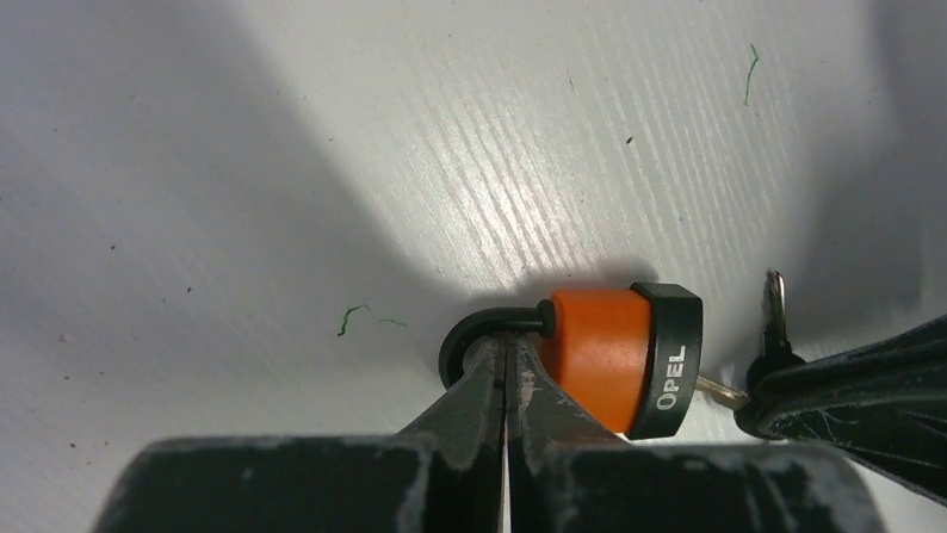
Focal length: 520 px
Determine whether the gripper is lined up with the key near (778, 359) to a tolerance of 5 cm.
=> No
At what distance from the camera does the key near (778, 359) appear (cm)? No need to be exact. Tell me briefly.
=> Somewhere near 18 cm.
